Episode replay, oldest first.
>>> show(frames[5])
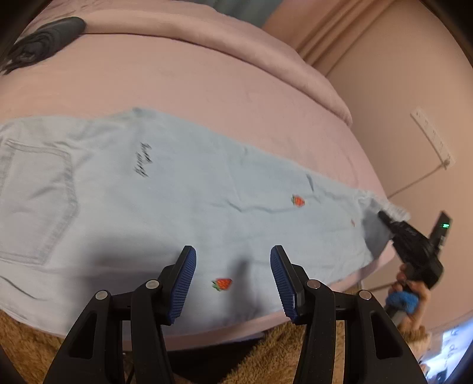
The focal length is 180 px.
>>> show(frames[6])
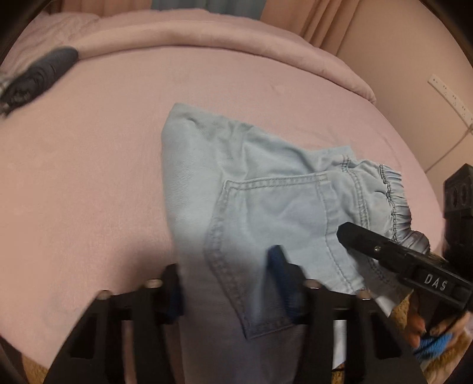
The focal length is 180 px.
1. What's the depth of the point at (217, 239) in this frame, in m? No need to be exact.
0.10 metres
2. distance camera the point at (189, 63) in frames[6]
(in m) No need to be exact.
0.25 metres
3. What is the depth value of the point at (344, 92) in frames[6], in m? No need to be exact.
0.45 metres
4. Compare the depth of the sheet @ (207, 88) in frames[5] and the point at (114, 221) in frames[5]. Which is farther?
the sheet @ (207, 88) in frames[5]
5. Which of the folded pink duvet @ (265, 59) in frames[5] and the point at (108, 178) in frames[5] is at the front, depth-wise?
the point at (108, 178) in frames[5]
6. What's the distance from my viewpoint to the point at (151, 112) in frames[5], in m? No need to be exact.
0.17 metres
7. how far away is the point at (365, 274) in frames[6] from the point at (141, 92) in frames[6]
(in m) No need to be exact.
0.29 metres
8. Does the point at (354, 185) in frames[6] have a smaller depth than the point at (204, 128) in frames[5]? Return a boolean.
true
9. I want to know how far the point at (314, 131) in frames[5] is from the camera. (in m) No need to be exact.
0.42 metres
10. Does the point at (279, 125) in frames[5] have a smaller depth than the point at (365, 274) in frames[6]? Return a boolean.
false
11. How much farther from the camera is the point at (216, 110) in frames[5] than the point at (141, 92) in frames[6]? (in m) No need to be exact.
0.08 metres
